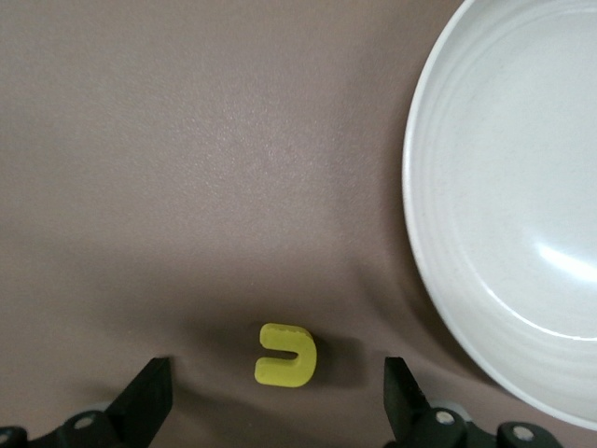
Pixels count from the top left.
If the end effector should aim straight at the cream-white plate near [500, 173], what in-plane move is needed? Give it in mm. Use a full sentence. For a straight-on approach to the cream-white plate near [500, 173], shift the end effector 95 millimetres right and 86 millimetres up.
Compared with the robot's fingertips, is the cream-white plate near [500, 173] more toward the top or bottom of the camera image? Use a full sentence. The cream-white plate near [500, 173] is closer to the top edge than the robot's fingertips.
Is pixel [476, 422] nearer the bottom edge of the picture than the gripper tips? Yes.
